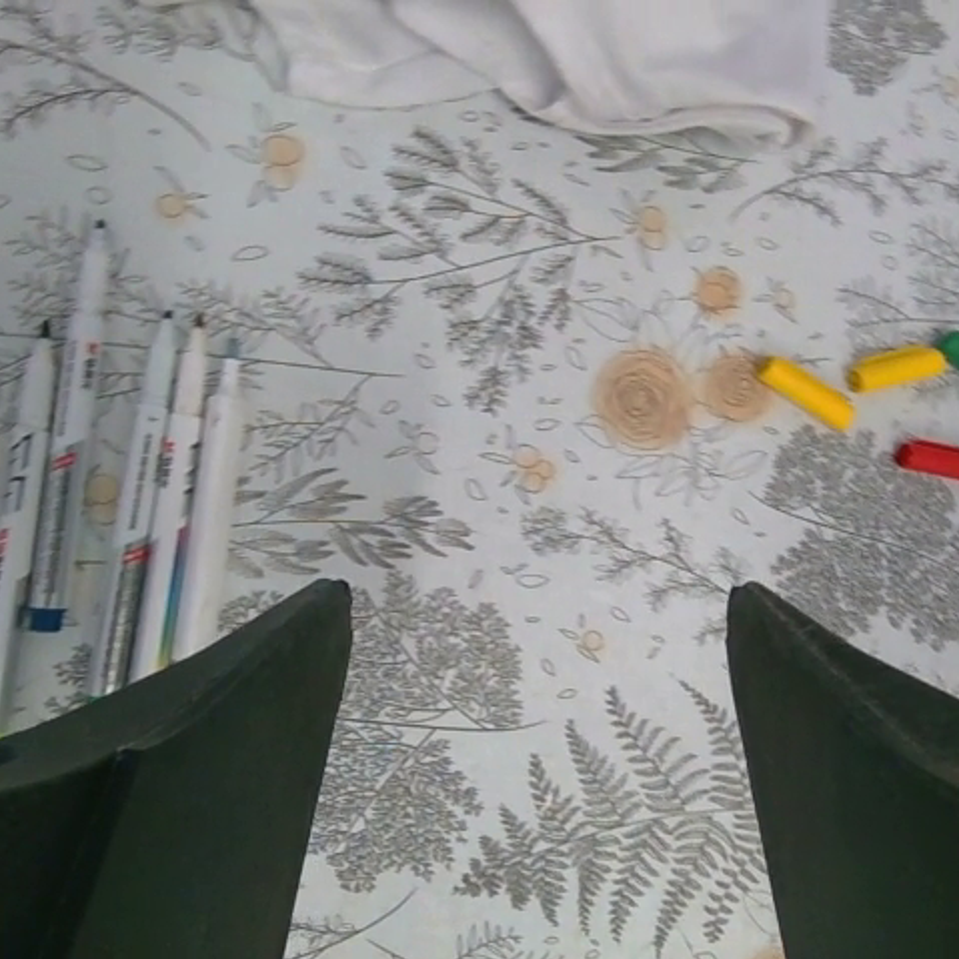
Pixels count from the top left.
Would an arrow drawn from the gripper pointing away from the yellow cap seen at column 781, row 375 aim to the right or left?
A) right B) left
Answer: B)
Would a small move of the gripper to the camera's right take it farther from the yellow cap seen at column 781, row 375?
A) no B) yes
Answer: A)
